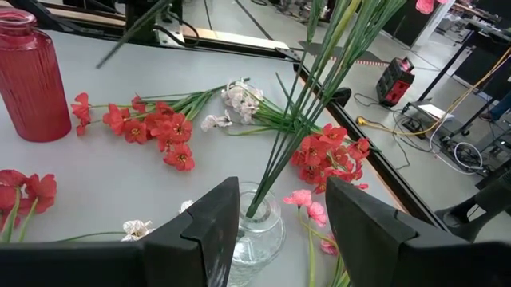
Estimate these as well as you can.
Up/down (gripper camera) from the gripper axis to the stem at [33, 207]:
down
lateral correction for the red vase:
left
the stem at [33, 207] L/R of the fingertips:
left
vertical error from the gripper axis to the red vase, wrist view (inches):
up 1.0
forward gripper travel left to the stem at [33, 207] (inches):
3.8
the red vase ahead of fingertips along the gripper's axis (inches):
6.3
